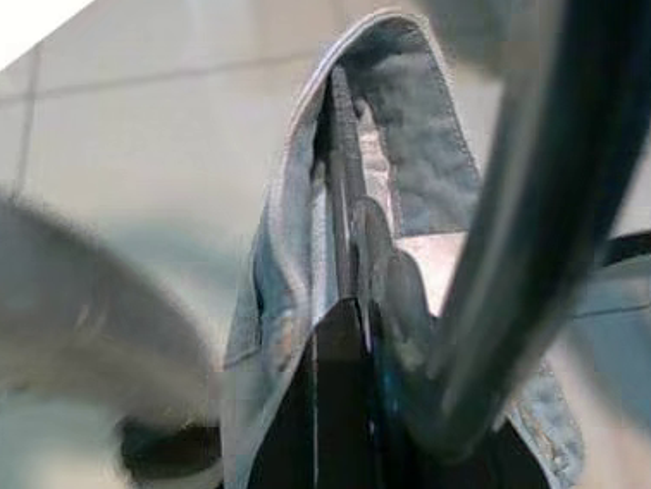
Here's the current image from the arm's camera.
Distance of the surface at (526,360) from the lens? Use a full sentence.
From where the picture was taken, the surface at (526,360) is about 0.064 m away.
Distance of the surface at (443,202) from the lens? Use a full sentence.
From where the picture was taken, the surface at (443,202) is about 0.154 m away.
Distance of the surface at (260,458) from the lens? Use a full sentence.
From where the picture was taken, the surface at (260,458) is about 0.075 m away.
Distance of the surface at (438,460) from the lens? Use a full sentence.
From where the picture was taken, the surface at (438,460) is about 0.069 m away.
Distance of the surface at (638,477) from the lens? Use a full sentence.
From where the picture was taken, the surface at (638,477) is about 0.779 m away.
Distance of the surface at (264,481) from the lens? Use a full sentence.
From where the picture was taken, the surface at (264,481) is about 0.072 m away.
